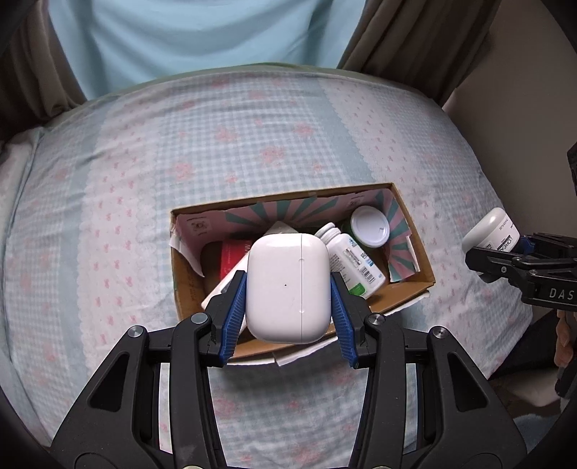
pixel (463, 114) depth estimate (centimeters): 72.0
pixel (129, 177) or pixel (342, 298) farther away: pixel (129, 177)
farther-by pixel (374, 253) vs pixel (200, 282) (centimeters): 9.0
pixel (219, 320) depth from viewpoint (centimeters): 7.5
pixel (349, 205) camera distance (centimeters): 33.4
